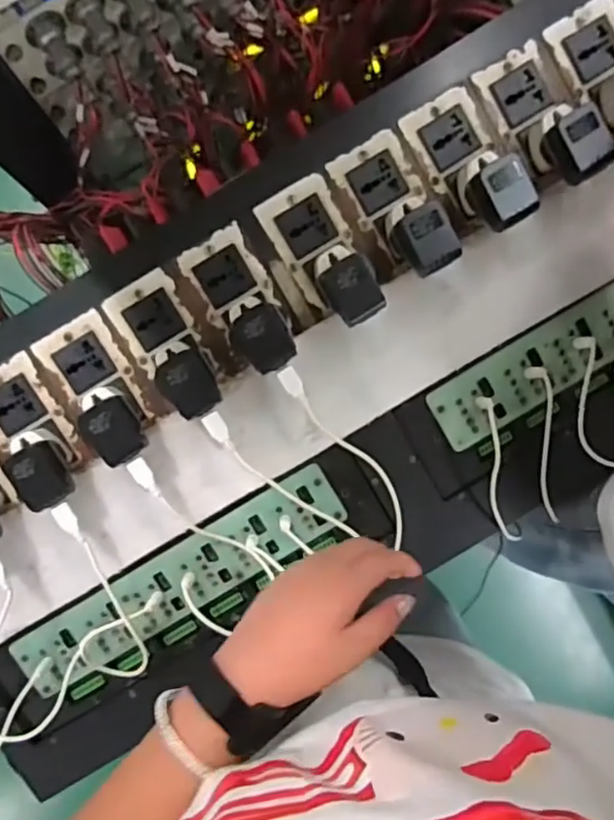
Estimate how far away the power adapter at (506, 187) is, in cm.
49.6
